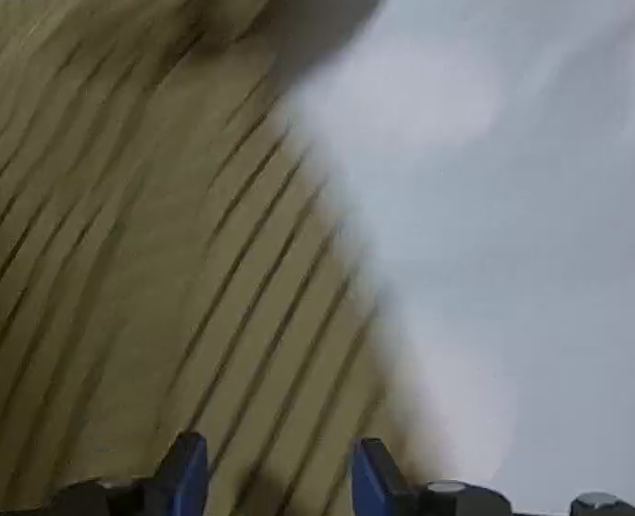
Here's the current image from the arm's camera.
Along the camera's viewing axis, the point at <496, 148> is 10.5 inches out.
The distance between the lens and the point at <152, 296> is 8.8 inches.
The point at <498, 277> appears at a camera distance of 9.4 inches.
Measured from the camera, the closer of the point at <454, 252> and the point at <349, 1> is the point at <454, 252>.
